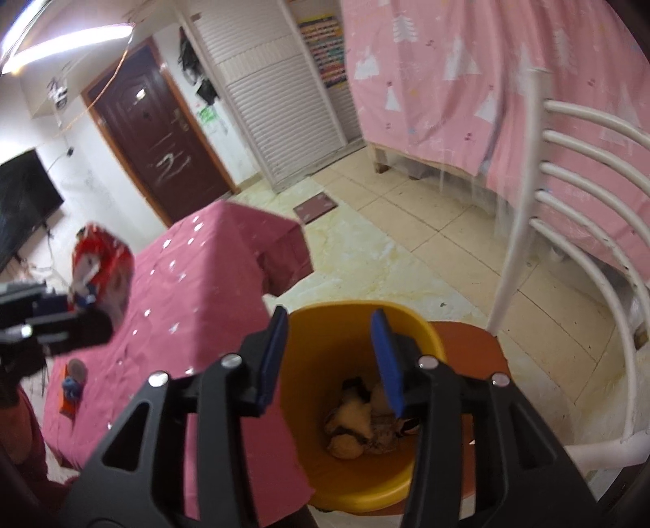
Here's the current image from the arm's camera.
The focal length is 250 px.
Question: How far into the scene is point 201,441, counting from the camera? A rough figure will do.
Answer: 4 centimeters

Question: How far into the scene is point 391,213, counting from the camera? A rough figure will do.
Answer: 138 centimeters

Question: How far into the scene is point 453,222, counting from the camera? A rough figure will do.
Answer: 116 centimeters

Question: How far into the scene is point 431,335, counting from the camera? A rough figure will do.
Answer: 22 centimeters

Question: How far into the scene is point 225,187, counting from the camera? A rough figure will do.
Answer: 243 centimeters

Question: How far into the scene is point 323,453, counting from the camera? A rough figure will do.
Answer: 31 centimeters

